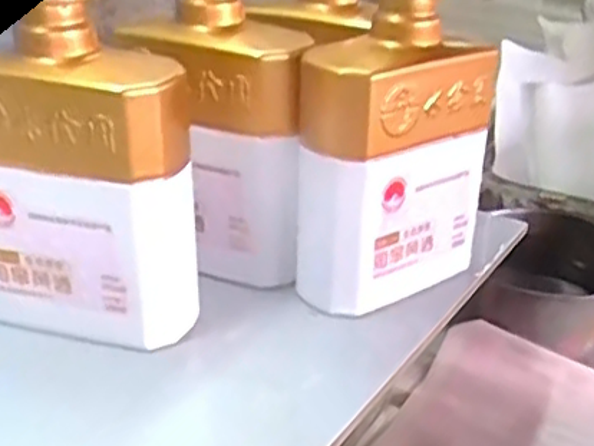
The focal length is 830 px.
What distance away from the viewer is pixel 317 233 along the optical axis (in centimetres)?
43.5

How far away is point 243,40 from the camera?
1.444ft

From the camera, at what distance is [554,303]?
552 millimetres

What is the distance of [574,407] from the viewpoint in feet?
1.80

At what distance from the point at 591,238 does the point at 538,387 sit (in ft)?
0.49

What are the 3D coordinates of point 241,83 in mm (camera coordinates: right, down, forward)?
(-28, -70, 427)

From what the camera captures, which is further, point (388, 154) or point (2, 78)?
point (388, 154)

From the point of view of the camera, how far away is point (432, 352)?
619 millimetres

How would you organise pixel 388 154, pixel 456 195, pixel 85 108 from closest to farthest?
pixel 85 108, pixel 388 154, pixel 456 195

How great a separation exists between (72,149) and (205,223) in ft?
0.35

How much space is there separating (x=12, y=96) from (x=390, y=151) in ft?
0.58

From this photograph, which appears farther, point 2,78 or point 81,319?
point 81,319

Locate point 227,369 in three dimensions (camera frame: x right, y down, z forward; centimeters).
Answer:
(-4.0, 8.3, 47.5)

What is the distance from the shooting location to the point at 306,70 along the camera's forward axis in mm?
413

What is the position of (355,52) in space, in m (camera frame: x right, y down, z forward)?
(0.029, -0.085, 0.418)

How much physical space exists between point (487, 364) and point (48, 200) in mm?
323

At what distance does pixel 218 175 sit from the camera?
0.46 meters

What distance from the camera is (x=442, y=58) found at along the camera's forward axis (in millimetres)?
428

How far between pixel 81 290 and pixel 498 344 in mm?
296

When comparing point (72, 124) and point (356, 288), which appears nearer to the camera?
point (72, 124)

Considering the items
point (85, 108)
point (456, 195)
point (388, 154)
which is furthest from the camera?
point (456, 195)

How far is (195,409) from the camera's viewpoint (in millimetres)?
480

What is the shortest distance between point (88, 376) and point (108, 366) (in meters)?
0.01
